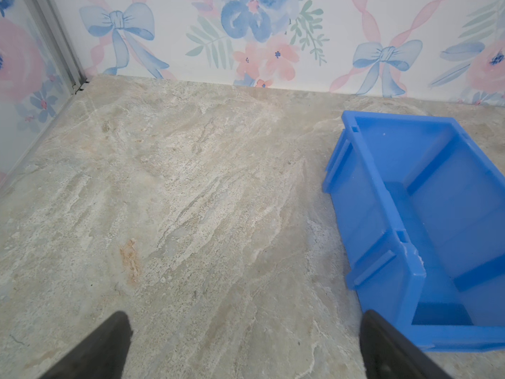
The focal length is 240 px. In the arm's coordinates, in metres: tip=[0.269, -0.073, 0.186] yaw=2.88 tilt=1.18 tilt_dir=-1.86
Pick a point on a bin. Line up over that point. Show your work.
Bin: pixel (461, 267)
Going straight down, the gripper lands at: (230, 371)
Offset right in the picture ≈ 0.270 m
Offset up in the picture ≈ 0.091 m
Picture right, in the arm's axes = (cos(yaw), sin(yaw)) = (cos(2.88), sin(2.88)) = (-0.966, 0.259)
Picture up, in the arm's axes = (-sin(yaw), cos(yaw)) = (-0.259, -0.966)
Move = offset right × picture right + offset up × picture up = 0.270 × (-0.966, 0.259) + 0.091 × (-0.259, -0.966) = (-0.284, -0.018) m
Target = tip + move = (0.269, -0.073) + (-0.284, -0.018) = (-0.015, -0.091) m
Distance to move = √((-0.284)² + (-0.018)²) = 0.285 m
Lined up already (within 0.02 m)? 0.285 ≥ 0.02, so no
